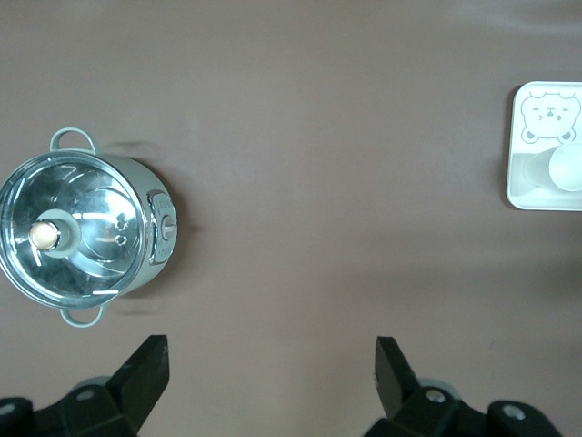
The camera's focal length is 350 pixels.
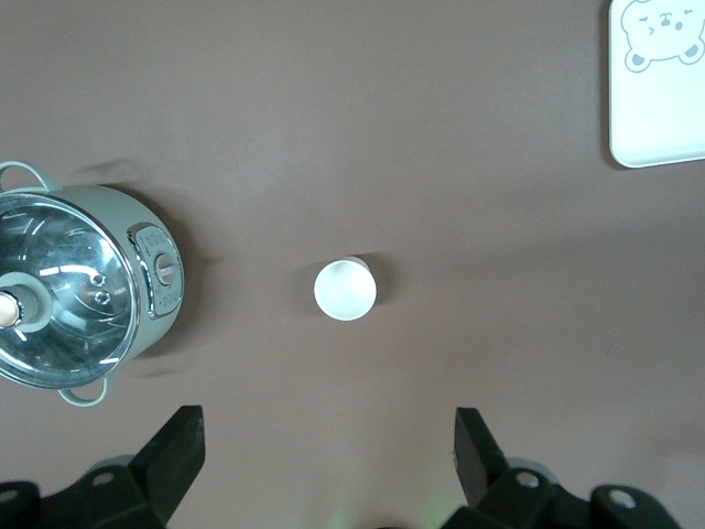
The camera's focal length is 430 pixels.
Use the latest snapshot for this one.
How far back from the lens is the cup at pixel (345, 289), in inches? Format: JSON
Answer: {"result_in": 21.9}
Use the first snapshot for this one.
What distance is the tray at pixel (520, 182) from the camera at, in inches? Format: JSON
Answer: {"result_in": 24.5}
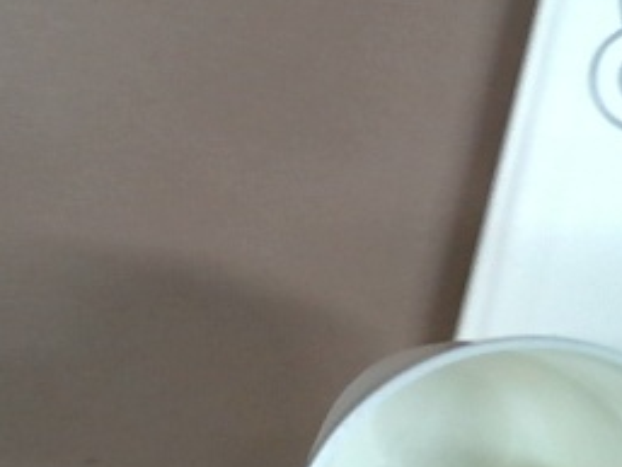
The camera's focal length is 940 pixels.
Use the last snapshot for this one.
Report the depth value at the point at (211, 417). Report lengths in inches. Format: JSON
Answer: {"result_in": 11.0}
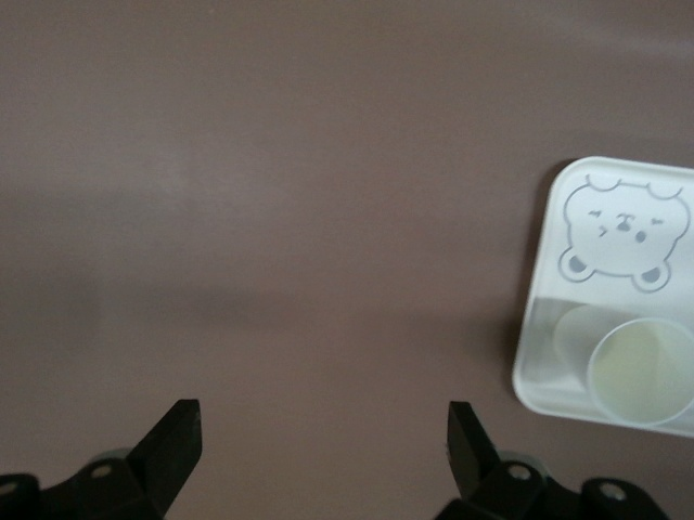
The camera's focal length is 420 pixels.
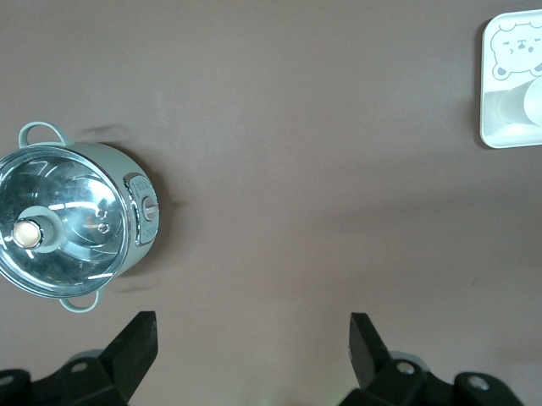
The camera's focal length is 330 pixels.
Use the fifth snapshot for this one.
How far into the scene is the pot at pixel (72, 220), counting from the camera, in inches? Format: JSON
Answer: {"result_in": 22.1}
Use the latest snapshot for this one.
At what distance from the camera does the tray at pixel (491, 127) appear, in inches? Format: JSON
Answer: {"result_in": 22.8}
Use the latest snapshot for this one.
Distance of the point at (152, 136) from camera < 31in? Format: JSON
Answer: {"result": true}
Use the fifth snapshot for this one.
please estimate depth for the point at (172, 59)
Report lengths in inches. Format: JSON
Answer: {"result_in": 22.8}
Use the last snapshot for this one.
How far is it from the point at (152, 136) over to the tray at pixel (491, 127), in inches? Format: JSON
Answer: {"result_in": 24.1}
